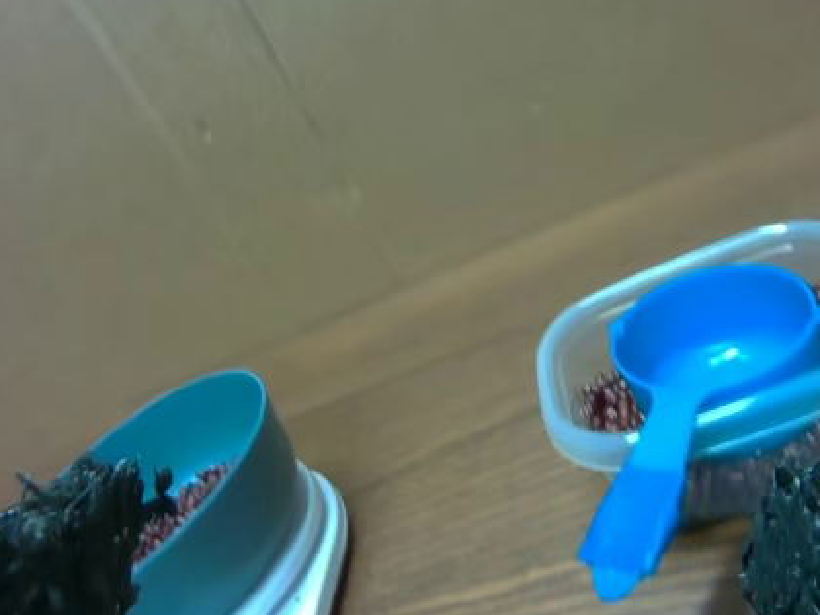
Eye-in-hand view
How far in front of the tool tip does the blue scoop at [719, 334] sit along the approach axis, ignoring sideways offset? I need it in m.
0.198 m
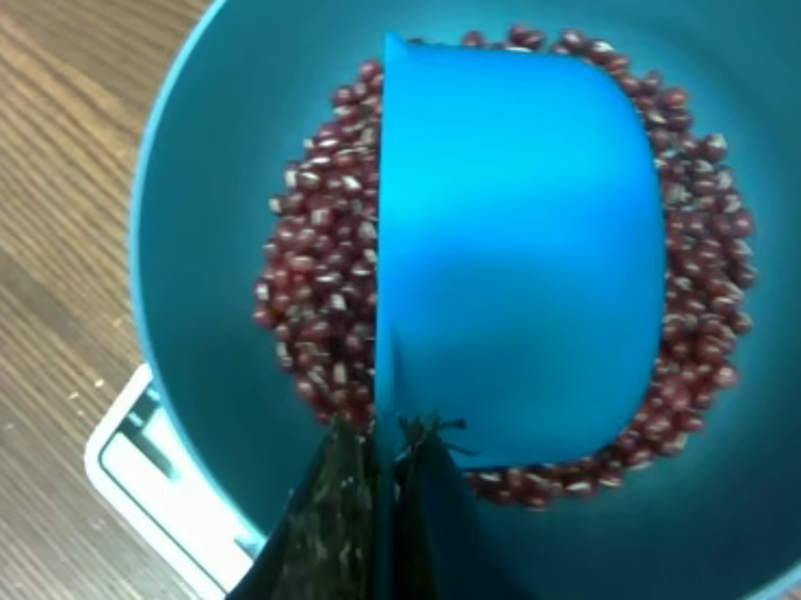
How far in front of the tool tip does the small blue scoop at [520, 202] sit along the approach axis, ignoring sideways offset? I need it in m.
0.025 m
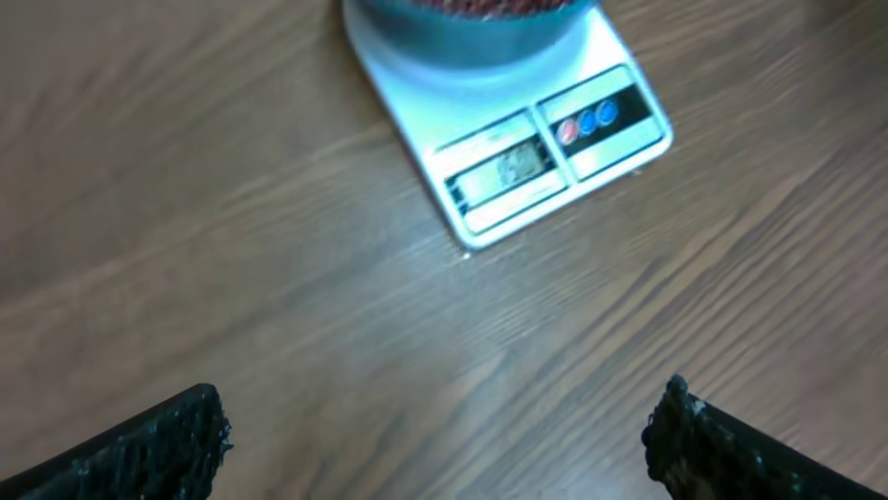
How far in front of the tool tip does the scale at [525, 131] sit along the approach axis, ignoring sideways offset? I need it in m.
0.205 m
